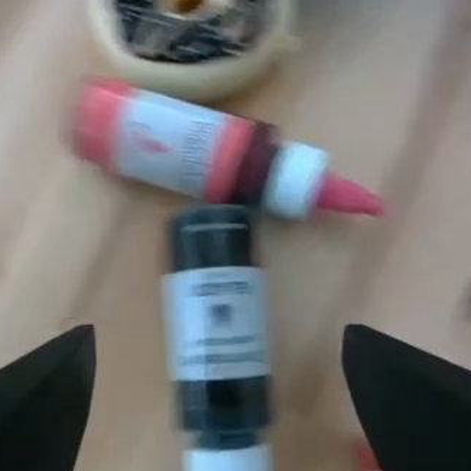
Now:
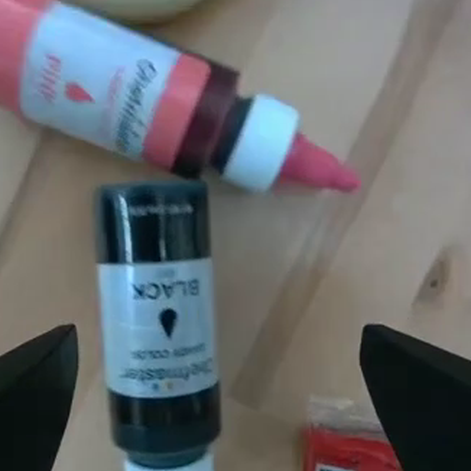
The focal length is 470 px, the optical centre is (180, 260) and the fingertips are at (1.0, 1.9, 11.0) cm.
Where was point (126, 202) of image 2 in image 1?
[187, 224]
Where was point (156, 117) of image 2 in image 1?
[213, 162]
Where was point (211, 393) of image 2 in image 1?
[263, 381]
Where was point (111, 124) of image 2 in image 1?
[179, 170]
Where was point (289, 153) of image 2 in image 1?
[322, 186]
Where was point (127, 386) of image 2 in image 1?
[186, 372]
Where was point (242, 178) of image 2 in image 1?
[283, 206]
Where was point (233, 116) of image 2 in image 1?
[273, 159]
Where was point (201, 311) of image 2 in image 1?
[252, 308]
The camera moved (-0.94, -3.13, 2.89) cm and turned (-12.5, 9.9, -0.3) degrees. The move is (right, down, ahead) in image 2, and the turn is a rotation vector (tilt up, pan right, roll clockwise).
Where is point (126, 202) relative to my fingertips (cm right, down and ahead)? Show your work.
Match in image 1: (187, 224)
Lens distortion: small
With the camera's turn undone = (187, 224) rotated by (12.5, -9.9, 0.3) degrees = (104, 116)
Shift in y = 116 - 202 = -86 px
Pixels from centre = 116 - 260 = -144 px
Depth = (focal length * move down - pixels from centre * move ahead) / shift = (470 * (-3.13) - (-144) * 2.89) / (-86) = (-1471.1 - (-416.16)) / (-86) = -1054.94 / (-86) = 12.3 cm
Right of the camera = (x - centre x) * depth / focal length = (126 - 180) * 12.3 / 470 = -1.4 cm
Down from the camera = (y - centre y) * depth / focal length = (202 - 260) * 12.3 / 470 = -1.5 cm
From the fingertips = (right, down, depth) - fingertips = (-1.4, -1.5, 12.3) - (1.0, 1.9, 11.0) = (-2.4, -3.4, 1.3) cm
Would closing now pinch that exact spot? no
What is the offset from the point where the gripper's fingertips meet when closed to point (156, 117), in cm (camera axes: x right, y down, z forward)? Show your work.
Match in image 1: (213, 162)
Lens distortion: small
With the camera's turn undone = (213, 162) rotated by (12.5, -9.9, 0.3) degrees = (131, 47)
Shift in y = 47 - 117 = -70 px
Pixels from centre = 47 - 260 = -213 px
Depth = (focal length * move down - pixels from centre * move ahead) / shift = (470 * (-3.13) - (-213) * 2.89) / (-70) = (-1471.1 - (-615.57)) / (-70) = -855.53 / (-70) = 12.2 cm
Right of the camera = (x - centre x) * depth / focal length = (156 - 180) * 12.2 / 470 = -0.6 cm
Down from the camera = (y - centre y) * depth / focal length = (117 - 260) * 12.2 / 470 = -3.7 cm
From the fingertips = (right, down, depth) - fingertips = (-0.6, -3.7, 12.2) - (1.0, 1.9, 11.0) = (-1.6, -5.6, 1.2) cm
Would closing now pinch that exact spot? no
